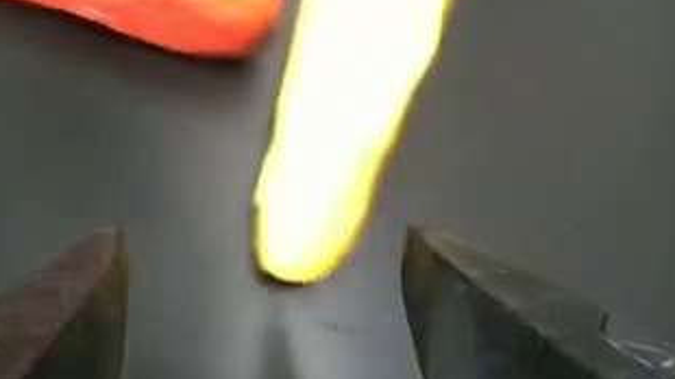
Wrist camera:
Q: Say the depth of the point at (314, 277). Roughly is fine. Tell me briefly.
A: Maybe 0.17 meters.
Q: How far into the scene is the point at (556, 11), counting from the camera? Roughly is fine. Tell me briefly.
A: Close to 0.23 meters.
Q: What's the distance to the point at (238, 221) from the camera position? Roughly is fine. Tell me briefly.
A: It's about 0.19 meters away.
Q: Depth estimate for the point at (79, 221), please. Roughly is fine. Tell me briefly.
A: Depth: 0.18 meters.
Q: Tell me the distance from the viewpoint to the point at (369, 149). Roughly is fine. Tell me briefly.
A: It's about 0.18 meters away.
